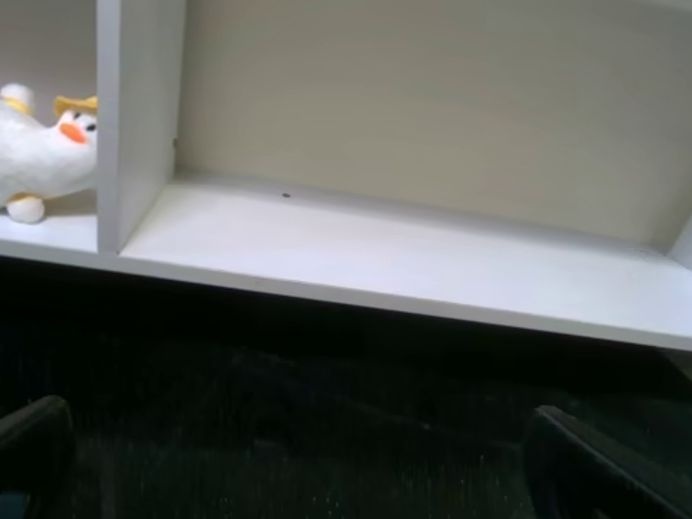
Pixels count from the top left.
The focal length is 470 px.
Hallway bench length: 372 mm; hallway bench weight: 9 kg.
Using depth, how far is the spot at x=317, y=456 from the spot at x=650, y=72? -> about 18.7 inches
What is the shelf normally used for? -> Storing or displaying things
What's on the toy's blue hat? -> The hat is yellow, not blue.
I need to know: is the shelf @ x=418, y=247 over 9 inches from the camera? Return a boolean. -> true
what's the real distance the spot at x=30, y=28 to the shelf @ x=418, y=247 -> about 15.3 inches
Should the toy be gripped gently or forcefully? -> Gently
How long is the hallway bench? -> 372 mm
